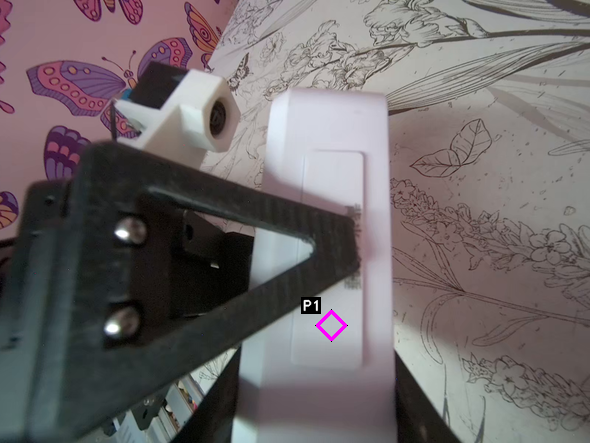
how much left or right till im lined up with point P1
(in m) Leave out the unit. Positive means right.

0.005

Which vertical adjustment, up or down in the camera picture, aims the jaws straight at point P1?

up

